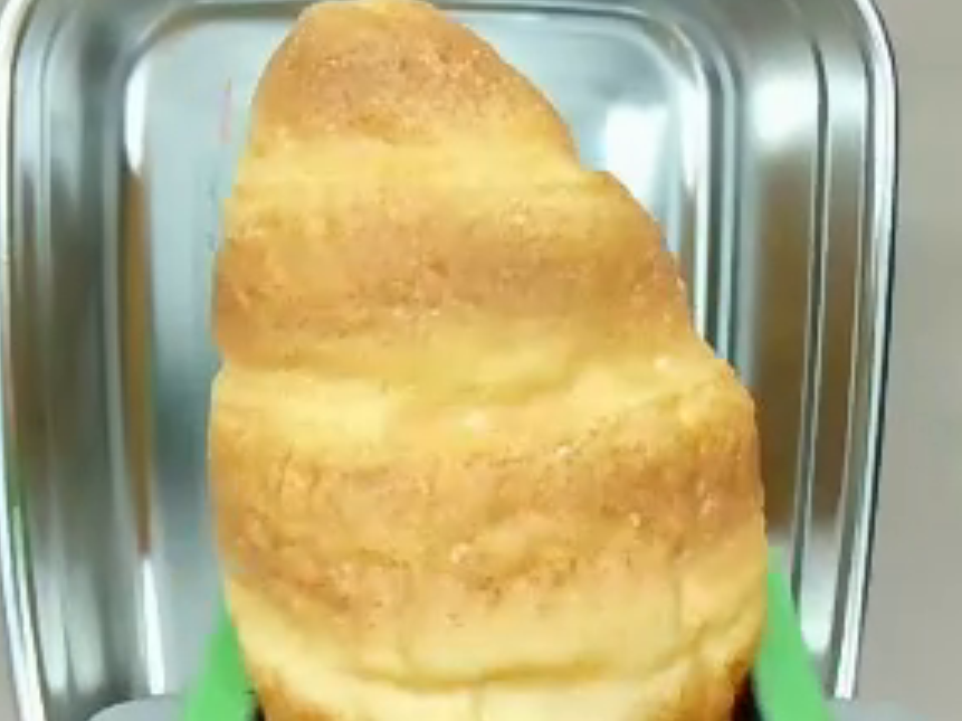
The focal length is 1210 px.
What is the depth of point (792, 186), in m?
0.19
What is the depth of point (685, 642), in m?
0.11
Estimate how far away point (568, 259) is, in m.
0.10
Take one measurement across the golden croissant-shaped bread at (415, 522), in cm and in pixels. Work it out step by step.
True size ≈ 5.2 cm
Edges: (219, 540), (760, 493)
Size in pixels = √((760 - 219)² + (540 - 493)²) = 543 px
